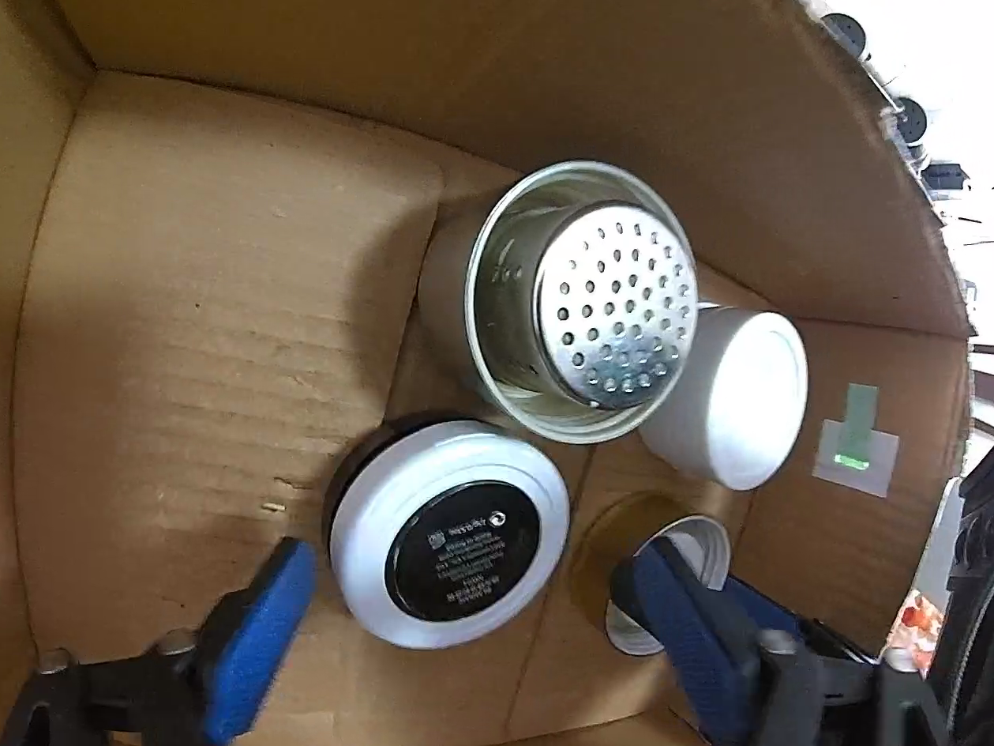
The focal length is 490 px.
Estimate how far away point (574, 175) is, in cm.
10.3
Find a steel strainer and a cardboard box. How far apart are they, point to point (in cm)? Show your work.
Steel strainer: pixel (586, 297), depth: about 9.8 cm
Cardboard box: pixel (155, 151), depth: about 9.7 cm
Difference across the image: about 12.0 cm
Depth difference = 9.8 - 9.7 = 0.1 cm
Distance = sqrt(difference across the image^2 + depth difference^2) = sqrt(12.0^2 + 0.1^2) = 12.0 cm
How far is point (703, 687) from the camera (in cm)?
6.8
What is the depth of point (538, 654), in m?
0.184
